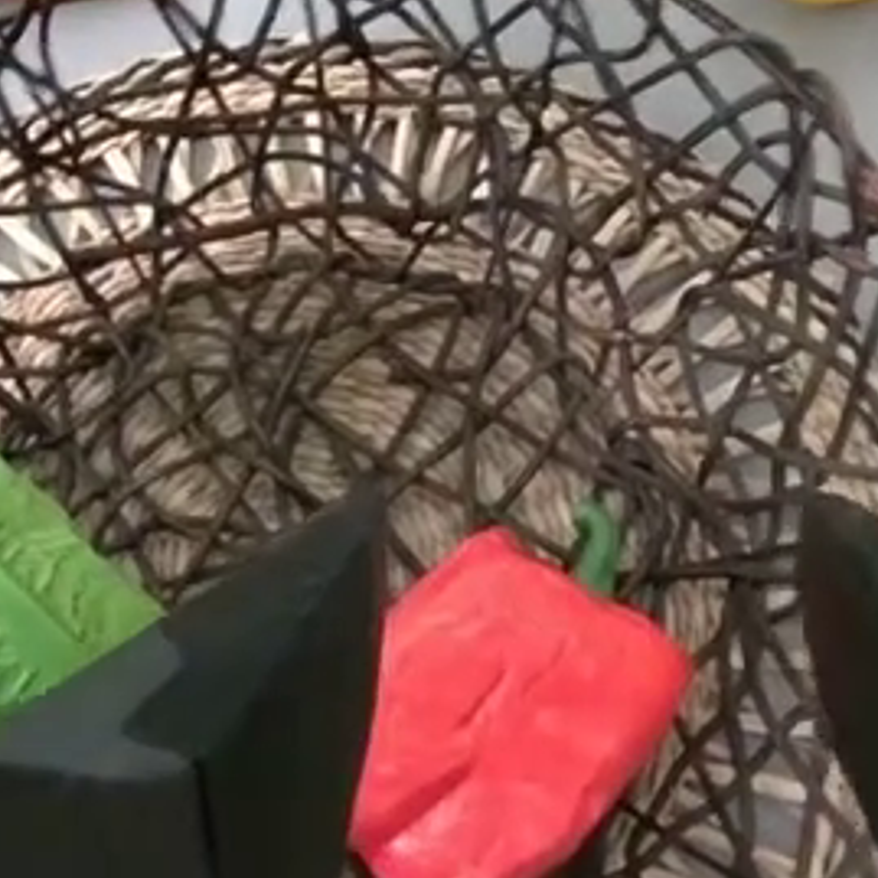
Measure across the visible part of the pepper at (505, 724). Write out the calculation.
Real span ≈ 6.6 cm
Endpoints: (434, 570), (569, 860)
Span in pixels = √((569 - 434)² + (860 - 570)²) = 320 px
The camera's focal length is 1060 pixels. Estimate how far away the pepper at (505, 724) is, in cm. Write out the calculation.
Depth = focal length · real span / span in pixels = 1060 · 6.6 / 320 = 21.9 cm
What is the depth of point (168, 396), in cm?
32.5
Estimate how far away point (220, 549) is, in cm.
30.3
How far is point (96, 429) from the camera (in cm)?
31.9
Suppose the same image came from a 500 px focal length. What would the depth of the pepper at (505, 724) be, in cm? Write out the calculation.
Depth = focal length · real span / span in pixels = 500 · 6.6 / 320 = 10.3 cm
